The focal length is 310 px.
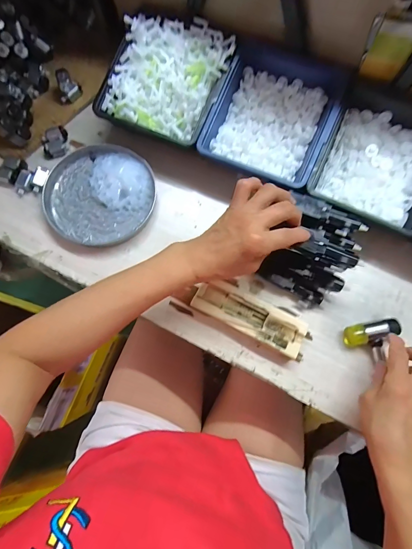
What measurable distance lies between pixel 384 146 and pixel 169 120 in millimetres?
283

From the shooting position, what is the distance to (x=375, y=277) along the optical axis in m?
0.40

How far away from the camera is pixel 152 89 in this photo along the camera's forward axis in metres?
0.40

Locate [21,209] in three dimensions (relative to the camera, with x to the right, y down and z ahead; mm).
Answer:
(-250, -89, 418)

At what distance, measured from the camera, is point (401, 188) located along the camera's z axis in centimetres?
39.3

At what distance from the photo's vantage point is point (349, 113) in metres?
0.41

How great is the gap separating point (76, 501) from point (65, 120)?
0.46 m

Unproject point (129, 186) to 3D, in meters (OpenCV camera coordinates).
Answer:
(-0.102, -0.117, 0.410)

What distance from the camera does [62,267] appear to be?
0.40 m

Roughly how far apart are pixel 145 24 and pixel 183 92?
104 mm

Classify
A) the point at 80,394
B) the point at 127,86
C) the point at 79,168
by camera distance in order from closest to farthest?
1. the point at 127,86
2. the point at 79,168
3. the point at 80,394

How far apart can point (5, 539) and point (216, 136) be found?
16.72 inches

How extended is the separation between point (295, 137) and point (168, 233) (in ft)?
0.70

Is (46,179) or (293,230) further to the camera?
(46,179)

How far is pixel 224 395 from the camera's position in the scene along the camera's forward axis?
0.50 metres

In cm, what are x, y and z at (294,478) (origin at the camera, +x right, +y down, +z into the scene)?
(12.6, 29.1, 43.8)

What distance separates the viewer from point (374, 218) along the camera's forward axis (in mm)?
388

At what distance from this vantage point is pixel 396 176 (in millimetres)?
395

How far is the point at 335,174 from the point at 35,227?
0.41 meters

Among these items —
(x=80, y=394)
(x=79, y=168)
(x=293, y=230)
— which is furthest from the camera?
(x=80, y=394)

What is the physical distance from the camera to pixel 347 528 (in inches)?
18.08

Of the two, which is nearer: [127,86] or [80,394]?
[127,86]
